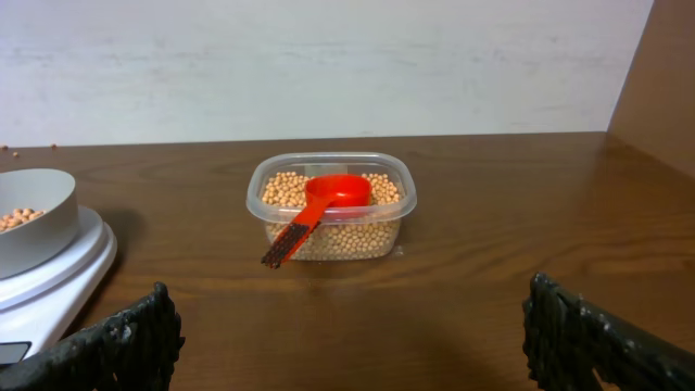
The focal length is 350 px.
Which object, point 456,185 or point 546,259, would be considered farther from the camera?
point 456,185

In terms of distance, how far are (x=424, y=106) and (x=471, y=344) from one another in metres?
0.419

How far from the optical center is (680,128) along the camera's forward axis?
0.507 metres

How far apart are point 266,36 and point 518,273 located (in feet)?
1.491

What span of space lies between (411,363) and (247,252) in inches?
7.63

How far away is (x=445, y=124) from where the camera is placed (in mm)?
614

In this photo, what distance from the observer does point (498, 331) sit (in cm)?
28.0

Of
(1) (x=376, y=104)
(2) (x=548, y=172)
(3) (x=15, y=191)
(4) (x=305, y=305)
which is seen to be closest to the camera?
(4) (x=305, y=305)

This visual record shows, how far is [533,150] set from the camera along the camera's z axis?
573 millimetres

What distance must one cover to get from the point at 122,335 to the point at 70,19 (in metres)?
0.592

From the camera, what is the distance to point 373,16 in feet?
1.690

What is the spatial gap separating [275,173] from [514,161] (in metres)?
0.372

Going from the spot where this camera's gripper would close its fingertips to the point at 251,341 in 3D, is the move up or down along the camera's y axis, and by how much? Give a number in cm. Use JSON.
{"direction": "down", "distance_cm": 8.1}

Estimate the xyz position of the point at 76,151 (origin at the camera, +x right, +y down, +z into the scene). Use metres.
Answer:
(-0.441, -0.069, 0.575)

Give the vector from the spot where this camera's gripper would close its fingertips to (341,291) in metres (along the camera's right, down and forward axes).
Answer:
(-0.002, 0.053, 0.223)

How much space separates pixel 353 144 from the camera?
0.590 m

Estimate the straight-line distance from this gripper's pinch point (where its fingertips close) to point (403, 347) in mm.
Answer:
198

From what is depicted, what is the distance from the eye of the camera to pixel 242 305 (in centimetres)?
30.4

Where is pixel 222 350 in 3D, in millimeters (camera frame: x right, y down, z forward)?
(-94, 120, 269)

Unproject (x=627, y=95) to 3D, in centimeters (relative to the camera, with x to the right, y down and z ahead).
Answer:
(47.8, -16.7, 58.9)

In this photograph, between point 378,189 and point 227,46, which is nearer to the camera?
point 378,189

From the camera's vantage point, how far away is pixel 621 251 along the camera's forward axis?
362mm

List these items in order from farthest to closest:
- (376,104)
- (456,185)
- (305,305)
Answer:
(376,104), (456,185), (305,305)

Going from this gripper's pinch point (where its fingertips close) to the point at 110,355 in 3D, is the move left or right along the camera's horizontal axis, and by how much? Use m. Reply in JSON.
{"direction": "left", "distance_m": 0.049}

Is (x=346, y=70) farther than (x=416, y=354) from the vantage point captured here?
Yes

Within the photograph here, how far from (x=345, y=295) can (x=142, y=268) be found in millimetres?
201

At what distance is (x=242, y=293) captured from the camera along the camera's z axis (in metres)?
0.316
